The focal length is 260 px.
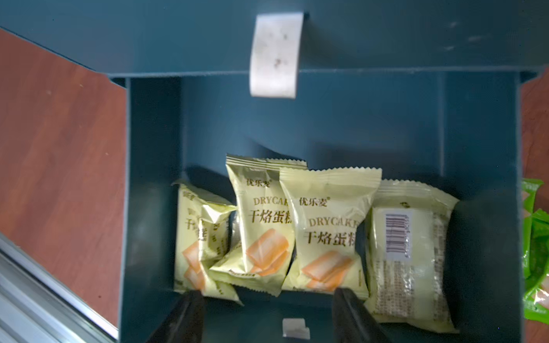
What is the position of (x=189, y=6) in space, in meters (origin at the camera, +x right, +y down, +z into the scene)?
(-0.022, -0.041, 0.066)

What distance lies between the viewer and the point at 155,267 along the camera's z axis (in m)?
0.167

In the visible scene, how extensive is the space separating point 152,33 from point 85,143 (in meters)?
0.282

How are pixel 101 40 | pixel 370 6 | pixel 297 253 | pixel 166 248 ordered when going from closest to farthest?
pixel 370 6, pixel 101 40, pixel 297 253, pixel 166 248

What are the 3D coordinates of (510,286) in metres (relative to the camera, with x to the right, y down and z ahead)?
(0.099, 0.045, 0.113)

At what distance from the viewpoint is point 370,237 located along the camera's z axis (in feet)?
0.528

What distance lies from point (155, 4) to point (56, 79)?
0.339 meters

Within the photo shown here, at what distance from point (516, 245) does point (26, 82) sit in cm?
47.1

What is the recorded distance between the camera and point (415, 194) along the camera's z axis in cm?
15.5

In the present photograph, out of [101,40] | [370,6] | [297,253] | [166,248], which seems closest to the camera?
[370,6]

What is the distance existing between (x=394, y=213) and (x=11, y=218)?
416mm

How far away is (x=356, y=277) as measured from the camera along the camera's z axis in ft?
0.518

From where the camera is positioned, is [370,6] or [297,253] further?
[297,253]

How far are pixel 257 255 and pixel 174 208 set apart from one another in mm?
69

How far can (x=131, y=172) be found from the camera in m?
0.146

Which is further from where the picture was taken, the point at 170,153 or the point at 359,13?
the point at 170,153

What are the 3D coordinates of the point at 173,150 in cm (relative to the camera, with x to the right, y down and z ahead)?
(-7.2, -1.5, 18.4)

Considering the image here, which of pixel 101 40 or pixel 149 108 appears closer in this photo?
pixel 101 40

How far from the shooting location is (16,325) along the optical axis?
29.9 cm

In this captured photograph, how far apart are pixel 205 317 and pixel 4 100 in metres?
0.371

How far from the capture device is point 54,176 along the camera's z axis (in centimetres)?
30.3

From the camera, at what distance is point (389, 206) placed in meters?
0.156

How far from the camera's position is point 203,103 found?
0.621ft
